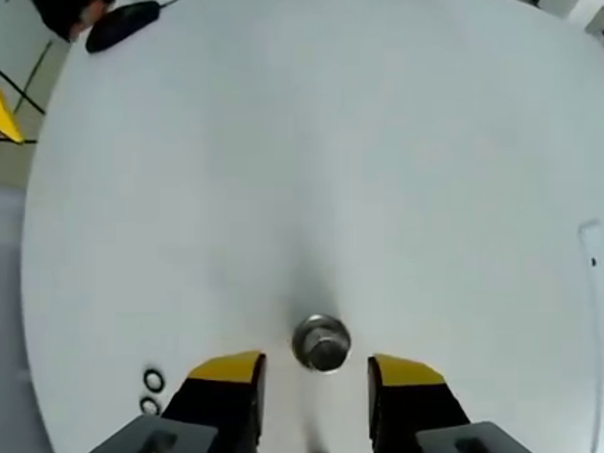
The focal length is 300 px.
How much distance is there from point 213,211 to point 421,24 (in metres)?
0.321

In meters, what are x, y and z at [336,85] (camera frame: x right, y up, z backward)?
(0.030, 0.125, -0.242)

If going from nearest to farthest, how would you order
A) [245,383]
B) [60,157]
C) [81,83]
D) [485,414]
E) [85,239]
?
[245,383] < [485,414] < [85,239] < [60,157] < [81,83]

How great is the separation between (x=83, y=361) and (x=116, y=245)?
0.337 ft

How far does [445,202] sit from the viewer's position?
0.212 m

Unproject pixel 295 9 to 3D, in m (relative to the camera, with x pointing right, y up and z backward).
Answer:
(-0.008, 0.252, -0.277)

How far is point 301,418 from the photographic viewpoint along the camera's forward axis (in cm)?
16.8

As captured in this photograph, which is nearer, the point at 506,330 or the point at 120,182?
the point at 506,330

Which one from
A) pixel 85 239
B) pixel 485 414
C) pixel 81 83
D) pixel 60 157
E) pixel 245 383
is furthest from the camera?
pixel 81 83

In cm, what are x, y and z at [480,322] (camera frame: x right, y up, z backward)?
(13.4, -7.2, -18.6)

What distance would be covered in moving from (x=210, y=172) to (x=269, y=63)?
12.3 cm

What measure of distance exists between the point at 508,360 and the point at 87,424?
350 millimetres

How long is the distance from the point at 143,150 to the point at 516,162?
341 millimetres

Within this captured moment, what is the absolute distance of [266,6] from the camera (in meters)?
0.279

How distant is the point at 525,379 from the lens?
0.561 feet

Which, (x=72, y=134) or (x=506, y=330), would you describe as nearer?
(x=506, y=330)

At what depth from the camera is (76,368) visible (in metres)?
0.170

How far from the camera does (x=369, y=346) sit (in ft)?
0.599

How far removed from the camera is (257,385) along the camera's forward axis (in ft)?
0.264

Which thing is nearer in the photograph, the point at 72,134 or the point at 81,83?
the point at 72,134

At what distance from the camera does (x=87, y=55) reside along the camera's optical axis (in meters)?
0.268

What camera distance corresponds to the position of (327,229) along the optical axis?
0.205 meters

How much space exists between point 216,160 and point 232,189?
3.0 cm
